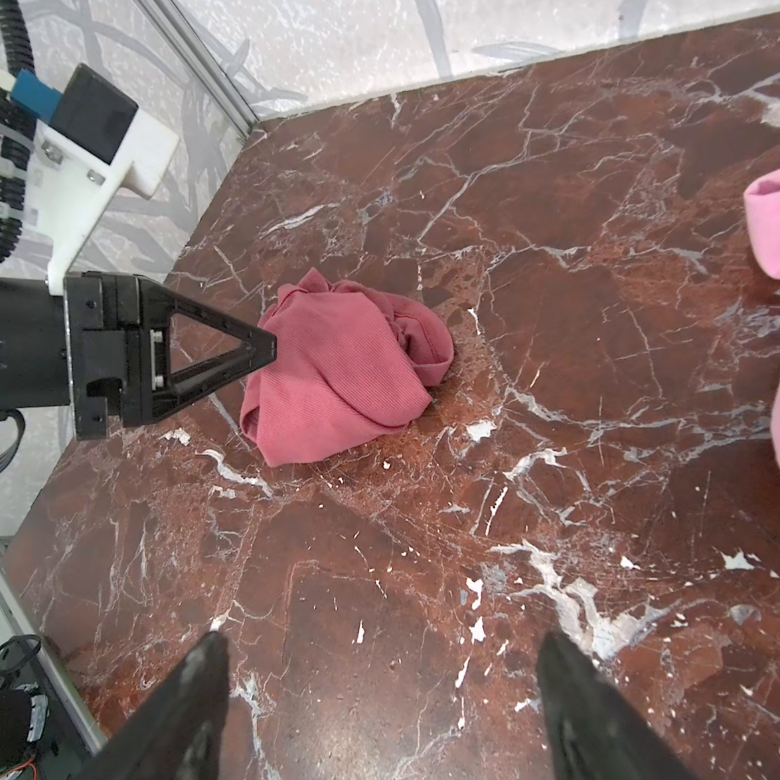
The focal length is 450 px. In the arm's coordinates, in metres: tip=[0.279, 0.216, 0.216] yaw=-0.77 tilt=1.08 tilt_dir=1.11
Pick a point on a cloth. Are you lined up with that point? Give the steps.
Cloth: pixel (364, 344)
Spot straight below the gripper: (553, 667)
Error right in the picture ~ -0.079 m
Error up in the picture ~ 0.187 m
Picture right, in the arm's axes = (cos(yaw), sin(yaw)) = (cos(-0.77), sin(-0.77)) = (0.718, -0.696)
Picture up, in the arm's axes = (-sin(yaw), cos(yaw)) = (0.696, 0.718)
Move = error right * picture right + error up * picture up = -0.079 * (0.718, -0.696) + 0.187 * (0.696, 0.718) = (0.073, 0.189) m
Target = tip + move = (0.279, 0.216) + (0.073, 0.189) = (0.352, 0.405) m
Length of the move = sqrt(0.073**2 + 0.189**2) = 0.203 m
Lined up (within 0.02 m)? 0.203 >= 0.02, so no
